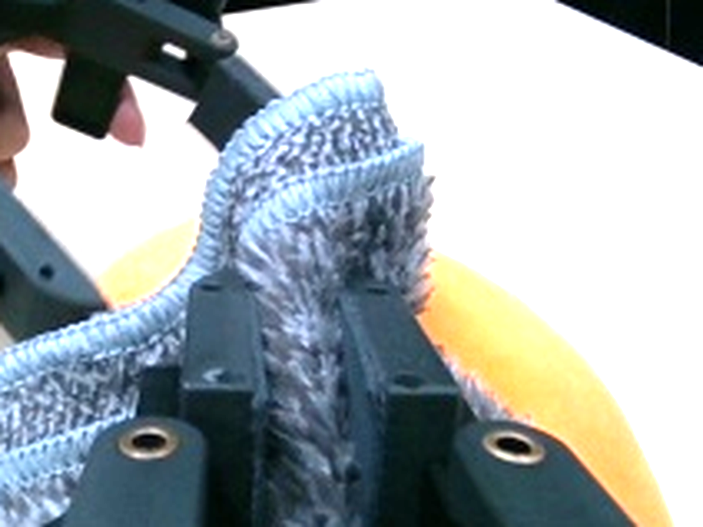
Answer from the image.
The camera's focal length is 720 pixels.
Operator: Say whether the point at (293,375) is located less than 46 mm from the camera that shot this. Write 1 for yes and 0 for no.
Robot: 0
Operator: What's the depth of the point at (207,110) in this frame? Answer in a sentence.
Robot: In camera coordinates, the point at (207,110) has a depth of 195 mm.
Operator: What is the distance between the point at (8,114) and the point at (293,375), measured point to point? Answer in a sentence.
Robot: The point at (293,375) lies at a distance from the point at (8,114) of about 163 mm.
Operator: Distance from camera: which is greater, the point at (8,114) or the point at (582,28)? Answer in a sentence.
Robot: Comparing the point at (582,28) and the point at (8,114), the more distant object is the point at (582,28).
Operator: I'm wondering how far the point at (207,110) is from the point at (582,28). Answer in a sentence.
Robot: The point at (207,110) lies at a distance from the point at (582,28) of about 464 mm.
